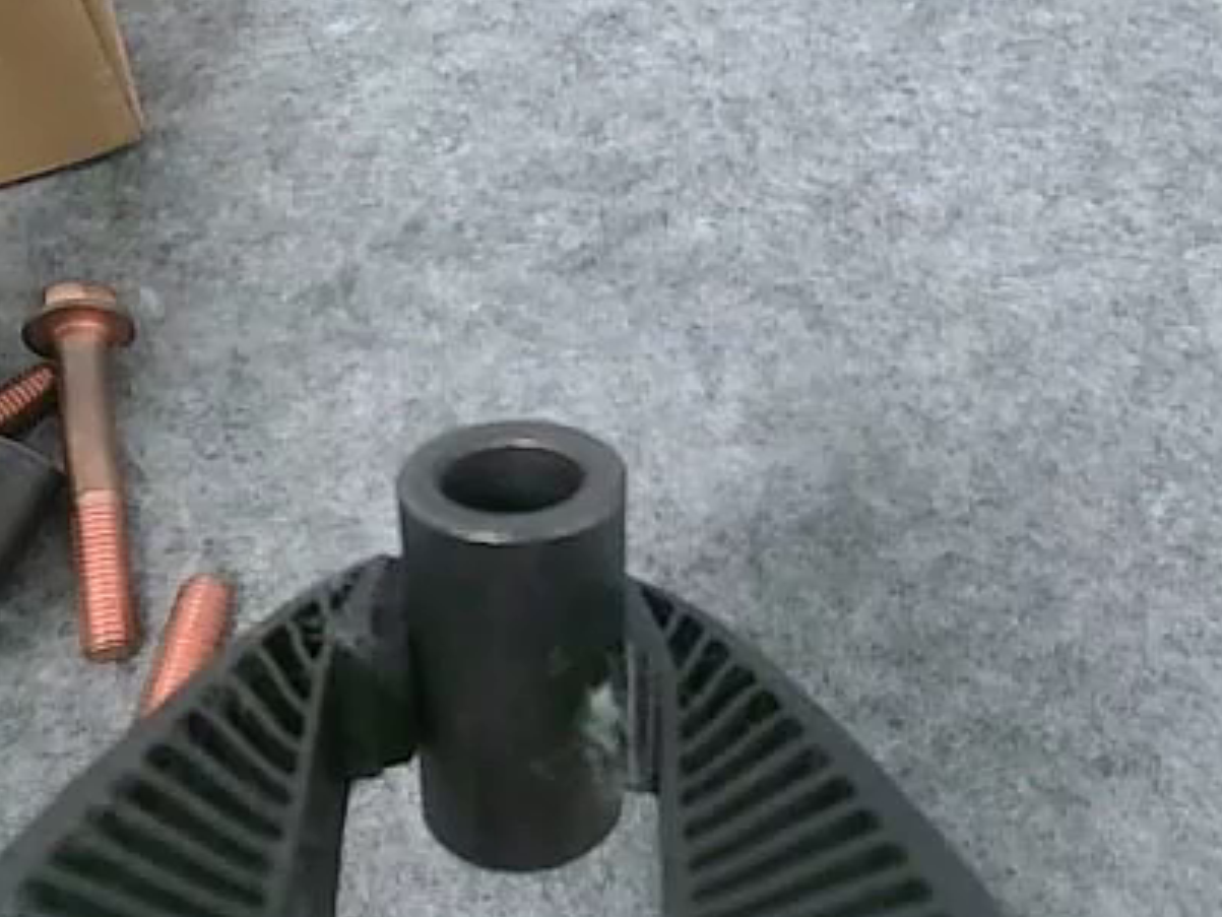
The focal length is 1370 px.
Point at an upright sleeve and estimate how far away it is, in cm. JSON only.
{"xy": [513, 592], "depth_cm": 11.3}
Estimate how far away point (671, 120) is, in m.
0.311
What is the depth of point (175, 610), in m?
0.242
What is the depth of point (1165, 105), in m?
0.313
